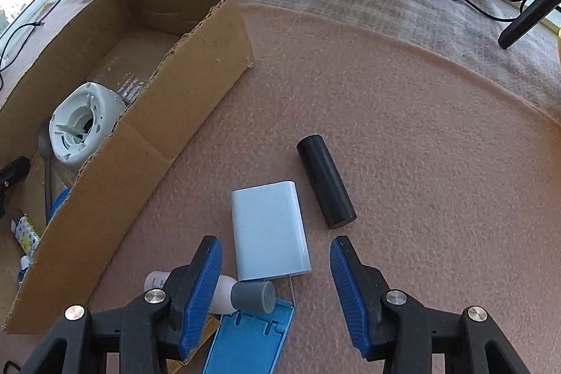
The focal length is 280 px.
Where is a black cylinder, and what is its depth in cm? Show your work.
Position in the image: (326, 181)
Endpoints: (311, 186), (340, 175)
Size in pixels = √((340 − 311)² + (186 − 175)²) = 31 px
Real size ≈ 1.7 cm
Distance from the camera = focal length × real size ÷ size in pixels = 280 × 1.7 ÷ 31 = 15.4 cm
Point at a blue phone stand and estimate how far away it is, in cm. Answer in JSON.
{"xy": [249, 355], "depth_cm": 12.6}
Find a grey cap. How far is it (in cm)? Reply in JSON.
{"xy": [253, 296], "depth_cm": 11.5}
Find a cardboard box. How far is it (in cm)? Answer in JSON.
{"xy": [182, 108], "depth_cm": 15.6}
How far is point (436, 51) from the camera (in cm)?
19.2
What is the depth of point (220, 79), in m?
0.176
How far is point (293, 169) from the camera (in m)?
0.167
